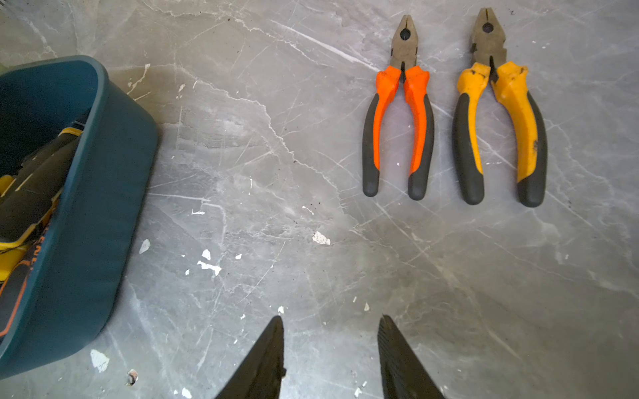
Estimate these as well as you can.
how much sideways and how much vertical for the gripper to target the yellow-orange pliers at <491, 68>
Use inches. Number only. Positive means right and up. (5.3, 3.8)
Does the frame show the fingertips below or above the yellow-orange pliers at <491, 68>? below
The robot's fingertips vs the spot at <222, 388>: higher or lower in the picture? higher
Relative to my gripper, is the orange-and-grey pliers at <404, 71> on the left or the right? right
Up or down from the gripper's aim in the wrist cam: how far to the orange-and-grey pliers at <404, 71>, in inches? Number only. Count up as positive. 3.7
